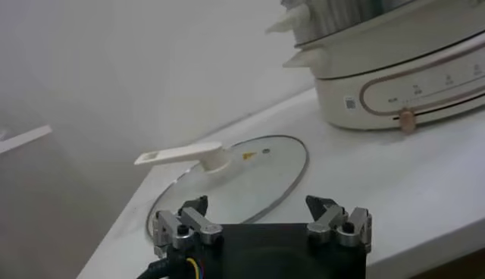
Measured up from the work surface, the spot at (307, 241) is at 0.079m.
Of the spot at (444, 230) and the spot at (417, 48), the spot at (444, 230) is lower.
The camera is 0.178m above the work surface.
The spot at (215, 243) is 0.098m above the work surface.
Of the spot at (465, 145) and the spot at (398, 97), the spot at (465, 145) is lower.
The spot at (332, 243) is 0.074m above the work surface.
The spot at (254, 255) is 0.091m above the work surface.
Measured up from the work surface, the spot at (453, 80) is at 0.056m.
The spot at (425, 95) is 0.049m above the work surface.
